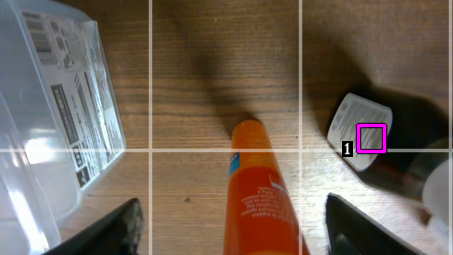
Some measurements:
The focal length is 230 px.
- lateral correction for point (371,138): right
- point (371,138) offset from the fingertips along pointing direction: 36 millimeters
